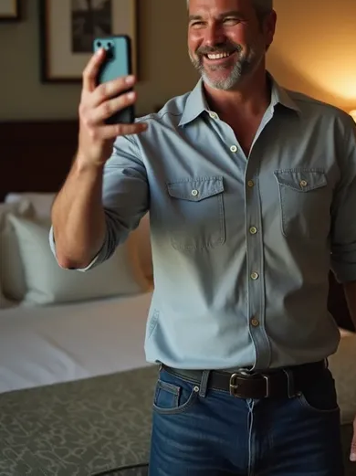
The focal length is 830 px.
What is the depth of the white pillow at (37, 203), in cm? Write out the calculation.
Endpoints: (6, 197), (51, 208)
Actual size ≈ 18.1 cm
Apparent size = sqrt((51 - 6)^2 + (208 - 197)^2) = 46 px
Distance from the camera = focal length * actual size / apparent size = 830 * 18.1 / 46 = 326.6 cm
